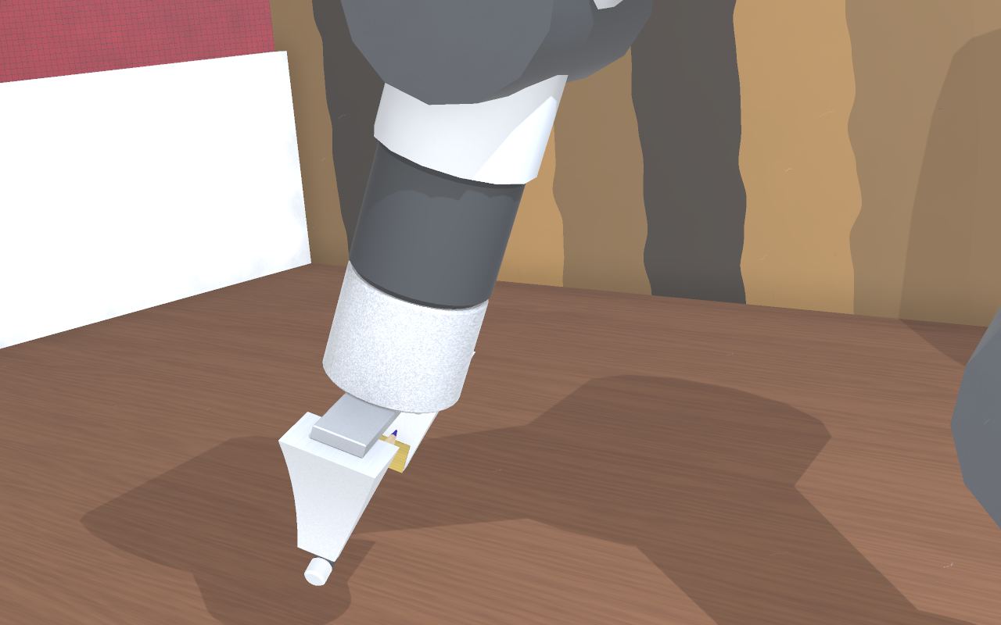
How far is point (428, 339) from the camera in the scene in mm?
527

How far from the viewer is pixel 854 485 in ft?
2.637

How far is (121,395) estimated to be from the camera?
1127 millimetres

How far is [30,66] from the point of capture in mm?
2231

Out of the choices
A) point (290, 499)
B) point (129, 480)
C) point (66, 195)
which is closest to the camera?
point (290, 499)

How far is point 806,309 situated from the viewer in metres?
1.221

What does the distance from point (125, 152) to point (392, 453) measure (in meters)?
0.993

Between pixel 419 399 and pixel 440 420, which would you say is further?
pixel 440 420

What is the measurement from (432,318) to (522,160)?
71 millimetres

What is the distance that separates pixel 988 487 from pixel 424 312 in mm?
216

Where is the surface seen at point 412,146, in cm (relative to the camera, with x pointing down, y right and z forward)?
(-6.1, -3.2, 49.8)

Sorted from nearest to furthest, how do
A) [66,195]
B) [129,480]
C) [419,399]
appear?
[419,399] → [129,480] → [66,195]

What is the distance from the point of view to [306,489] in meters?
0.525

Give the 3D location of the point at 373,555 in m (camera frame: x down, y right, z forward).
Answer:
(0.137, -0.072, 0.760)

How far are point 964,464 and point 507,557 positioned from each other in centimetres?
36.9

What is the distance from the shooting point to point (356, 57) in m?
1.509

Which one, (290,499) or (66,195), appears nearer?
(290,499)

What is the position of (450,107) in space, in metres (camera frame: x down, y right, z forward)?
(-0.074, -0.018, 0.488)

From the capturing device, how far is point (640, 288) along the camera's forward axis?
1.333 m

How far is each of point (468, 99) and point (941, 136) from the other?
74.1cm

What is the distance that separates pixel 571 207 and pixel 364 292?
853 millimetres

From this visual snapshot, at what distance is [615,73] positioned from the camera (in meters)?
1.293
